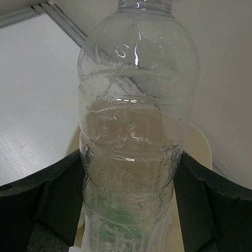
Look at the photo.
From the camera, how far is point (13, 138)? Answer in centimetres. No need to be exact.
The depth is 52 centimetres.
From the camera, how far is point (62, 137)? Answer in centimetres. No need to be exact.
The depth is 55 centimetres.
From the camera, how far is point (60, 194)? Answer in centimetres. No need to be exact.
The depth is 10 centimetres.
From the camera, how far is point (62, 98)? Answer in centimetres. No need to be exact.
The depth is 59 centimetres.
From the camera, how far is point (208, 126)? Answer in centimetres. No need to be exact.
The depth is 53 centimetres.
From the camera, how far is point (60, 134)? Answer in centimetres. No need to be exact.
The depth is 55 centimetres.
